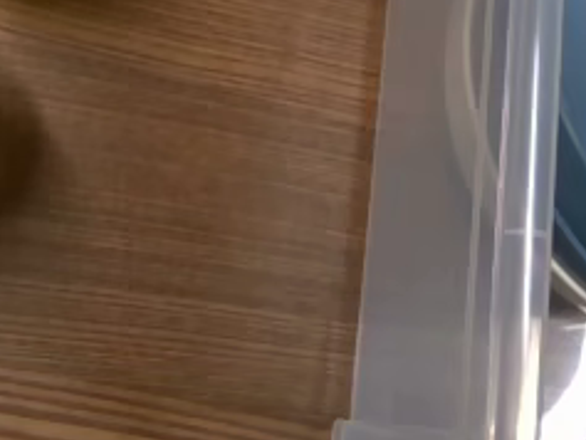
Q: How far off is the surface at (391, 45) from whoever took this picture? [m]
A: 0.330 m.
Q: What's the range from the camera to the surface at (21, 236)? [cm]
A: 28.1 cm.
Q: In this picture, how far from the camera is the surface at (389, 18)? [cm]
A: 33.6 cm.
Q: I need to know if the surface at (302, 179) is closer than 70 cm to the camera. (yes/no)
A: Yes.
